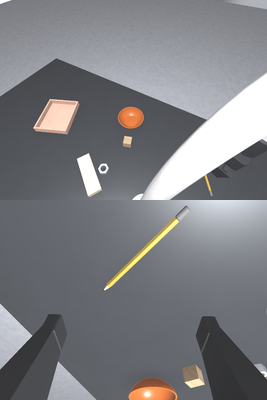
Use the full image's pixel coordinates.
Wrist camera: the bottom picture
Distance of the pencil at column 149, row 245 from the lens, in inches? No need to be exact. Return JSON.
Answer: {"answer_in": 9}
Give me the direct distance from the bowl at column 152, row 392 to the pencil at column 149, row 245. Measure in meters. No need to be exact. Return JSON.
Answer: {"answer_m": 0.39}
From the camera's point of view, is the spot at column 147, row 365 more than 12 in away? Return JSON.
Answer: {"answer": true}
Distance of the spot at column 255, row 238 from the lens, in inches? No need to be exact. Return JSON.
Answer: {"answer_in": 8}
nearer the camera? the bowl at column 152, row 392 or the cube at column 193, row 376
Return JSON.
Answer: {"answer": "cube"}
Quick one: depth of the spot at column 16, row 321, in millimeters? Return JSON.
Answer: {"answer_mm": 1533}
